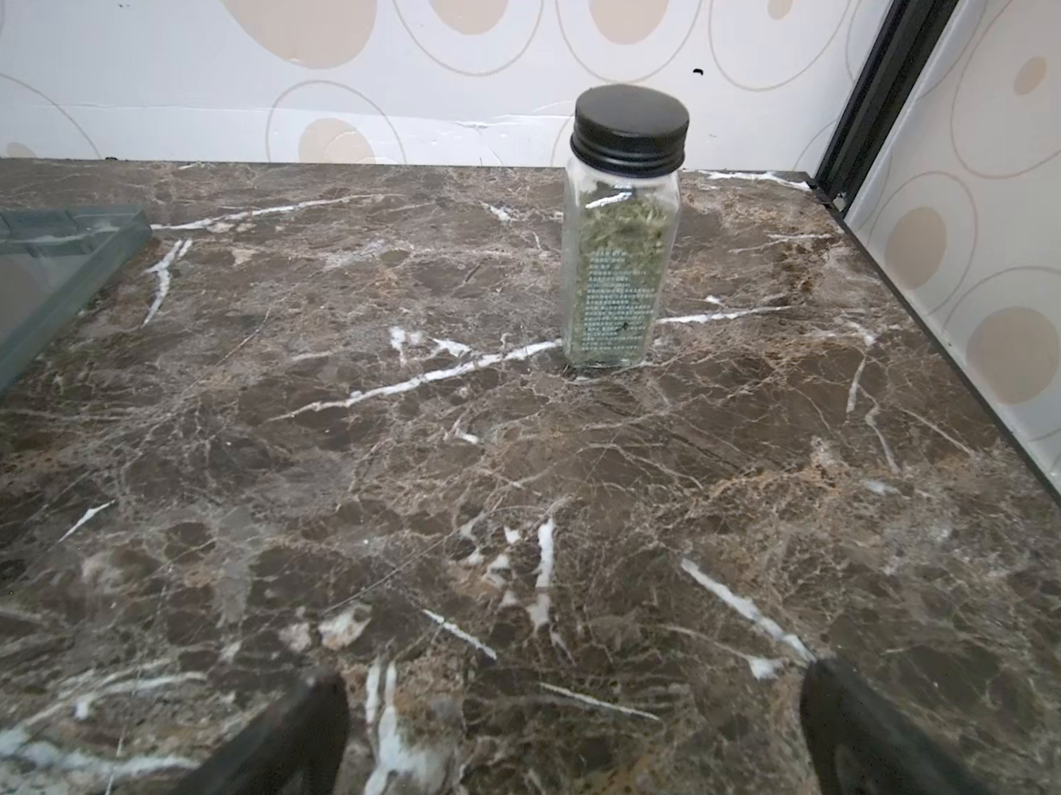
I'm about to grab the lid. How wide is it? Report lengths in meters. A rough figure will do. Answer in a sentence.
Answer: In reality, the lid is 0.04 meters wide.
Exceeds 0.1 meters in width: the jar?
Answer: no
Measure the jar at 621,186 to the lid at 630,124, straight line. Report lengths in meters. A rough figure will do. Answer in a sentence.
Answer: The straight-line distance between the jar at 621,186 and the lid at 630,124 is 0.02 meters.
